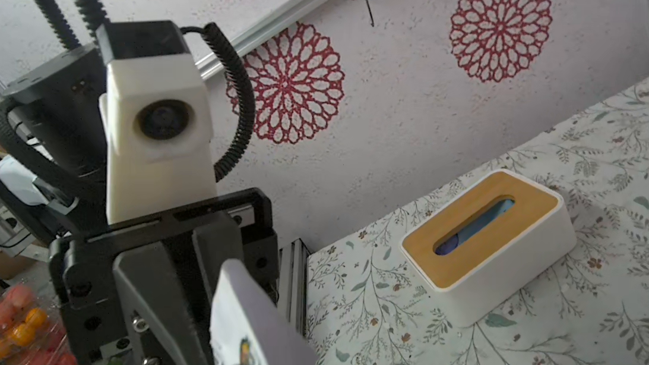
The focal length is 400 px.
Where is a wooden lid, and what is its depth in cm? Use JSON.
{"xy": [500, 186], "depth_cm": 52.9}
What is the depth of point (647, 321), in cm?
36.8
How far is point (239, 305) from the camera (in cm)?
9.9
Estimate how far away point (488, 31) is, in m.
0.678
